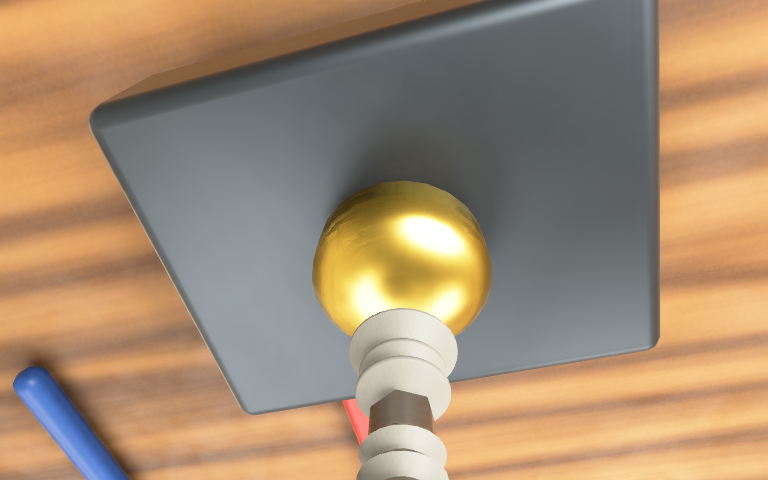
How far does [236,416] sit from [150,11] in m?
0.205

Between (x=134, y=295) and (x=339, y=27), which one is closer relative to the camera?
(x=339, y=27)

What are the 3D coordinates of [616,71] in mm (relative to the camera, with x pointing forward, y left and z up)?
(130, -57, 41)

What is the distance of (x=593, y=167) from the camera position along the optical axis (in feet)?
0.467

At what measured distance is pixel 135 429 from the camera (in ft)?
0.979

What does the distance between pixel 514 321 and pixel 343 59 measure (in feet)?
0.312

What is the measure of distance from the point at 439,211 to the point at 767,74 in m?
0.152

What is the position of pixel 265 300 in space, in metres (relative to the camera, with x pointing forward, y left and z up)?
(0.167, 0.037, -0.019)

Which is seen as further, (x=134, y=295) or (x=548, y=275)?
(x=134, y=295)

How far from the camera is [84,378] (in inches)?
11.02

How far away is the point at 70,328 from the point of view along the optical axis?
0.263 m

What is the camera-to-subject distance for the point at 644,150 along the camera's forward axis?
140mm

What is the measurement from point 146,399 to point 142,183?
0.596 feet

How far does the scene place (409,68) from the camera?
131mm

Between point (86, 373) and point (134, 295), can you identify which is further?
point (86, 373)

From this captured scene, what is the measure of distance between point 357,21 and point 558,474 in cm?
27.3

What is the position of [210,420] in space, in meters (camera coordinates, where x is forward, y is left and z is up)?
(0.293, 0.096, -0.100)

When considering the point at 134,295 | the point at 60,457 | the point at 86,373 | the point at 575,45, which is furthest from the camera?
the point at 60,457

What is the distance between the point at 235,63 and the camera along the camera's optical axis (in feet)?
0.469

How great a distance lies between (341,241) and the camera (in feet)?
0.430

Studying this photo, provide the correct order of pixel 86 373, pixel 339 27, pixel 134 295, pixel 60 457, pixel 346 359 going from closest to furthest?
pixel 339 27, pixel 346 359, pixel 134 295, pixel 86 373, pixel 60 457

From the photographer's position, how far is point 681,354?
260 millimetres
